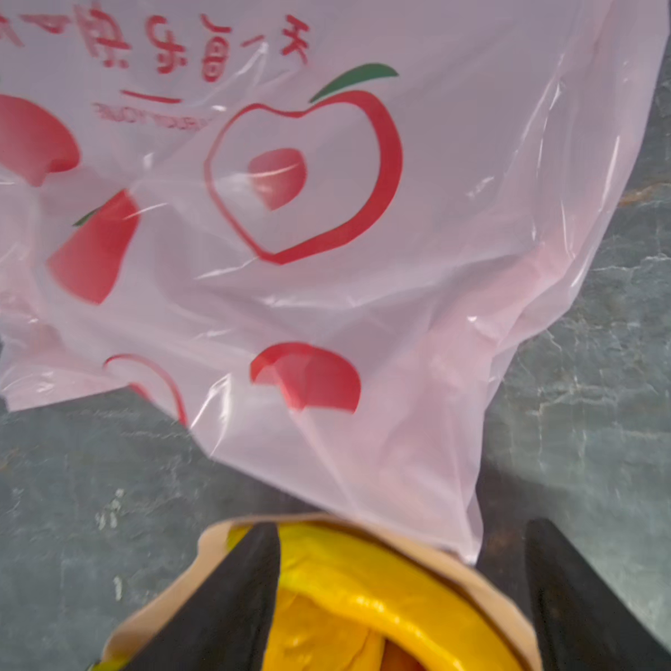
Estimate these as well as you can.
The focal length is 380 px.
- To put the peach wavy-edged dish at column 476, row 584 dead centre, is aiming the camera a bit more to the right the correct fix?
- Yes
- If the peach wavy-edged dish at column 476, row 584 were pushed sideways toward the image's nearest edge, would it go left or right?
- Right
